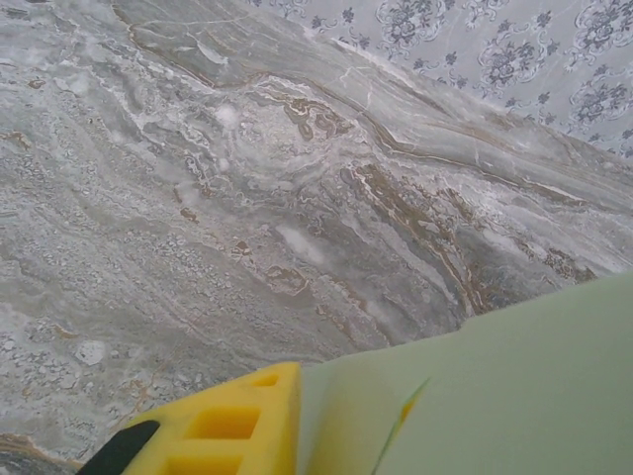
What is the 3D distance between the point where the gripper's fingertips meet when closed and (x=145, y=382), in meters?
0.10

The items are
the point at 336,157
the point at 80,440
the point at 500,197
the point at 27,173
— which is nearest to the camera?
the point at 80,440

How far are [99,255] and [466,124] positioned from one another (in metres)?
0.33

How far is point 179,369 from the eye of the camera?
6.57 inches

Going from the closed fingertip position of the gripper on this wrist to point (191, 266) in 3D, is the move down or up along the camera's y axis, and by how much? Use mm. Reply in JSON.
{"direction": "up", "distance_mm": 21}

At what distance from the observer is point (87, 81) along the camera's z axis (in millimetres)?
244

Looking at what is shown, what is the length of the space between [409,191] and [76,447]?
238mm

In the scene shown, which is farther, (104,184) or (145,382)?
(104,184)

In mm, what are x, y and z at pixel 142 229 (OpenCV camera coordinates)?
(-92, -5, 198)

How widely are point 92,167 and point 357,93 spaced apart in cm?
21.8

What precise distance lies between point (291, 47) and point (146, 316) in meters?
0.27

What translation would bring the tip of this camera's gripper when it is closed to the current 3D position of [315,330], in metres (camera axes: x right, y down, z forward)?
(-0.005, 0.012, 0.104)

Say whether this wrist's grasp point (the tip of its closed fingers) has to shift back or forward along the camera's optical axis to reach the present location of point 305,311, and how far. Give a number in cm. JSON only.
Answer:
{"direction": "forward", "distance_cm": 10.9}

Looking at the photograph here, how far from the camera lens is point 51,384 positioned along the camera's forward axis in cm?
14.9

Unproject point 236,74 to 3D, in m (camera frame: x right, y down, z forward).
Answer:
(-0.065, -0.125, 0.296)

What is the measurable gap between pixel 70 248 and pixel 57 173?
1.89 inches

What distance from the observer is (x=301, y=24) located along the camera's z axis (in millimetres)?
382

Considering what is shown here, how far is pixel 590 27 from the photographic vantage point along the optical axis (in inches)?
14.37

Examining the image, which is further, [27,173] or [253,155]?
[253,155]

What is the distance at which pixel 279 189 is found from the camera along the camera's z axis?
0.24 meters

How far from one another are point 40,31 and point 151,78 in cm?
7.7

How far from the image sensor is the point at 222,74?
291 mm

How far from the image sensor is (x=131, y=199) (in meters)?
0.21

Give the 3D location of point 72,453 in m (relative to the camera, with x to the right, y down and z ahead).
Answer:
(-0.090, 0.078, 0.139)

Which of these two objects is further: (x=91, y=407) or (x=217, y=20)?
(x=217, y=20)

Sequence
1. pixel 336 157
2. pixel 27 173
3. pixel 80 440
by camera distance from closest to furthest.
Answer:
pixel 80 440 → pixel 27 173 → pixel 336 157

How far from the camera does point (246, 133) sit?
263mm
